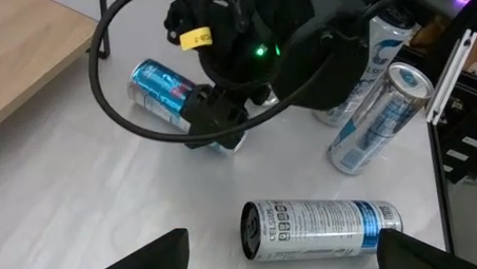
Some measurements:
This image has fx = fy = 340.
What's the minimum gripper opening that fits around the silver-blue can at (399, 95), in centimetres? Approx. 4.9 cm.
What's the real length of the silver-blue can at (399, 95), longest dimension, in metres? Approx. 0.141 m.
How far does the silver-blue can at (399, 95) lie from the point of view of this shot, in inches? Approx. 13.5 in.
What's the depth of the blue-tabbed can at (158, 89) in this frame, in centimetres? Approx. 36.6 cm.
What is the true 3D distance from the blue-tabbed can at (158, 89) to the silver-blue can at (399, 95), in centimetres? Approx. 25.1 cm.
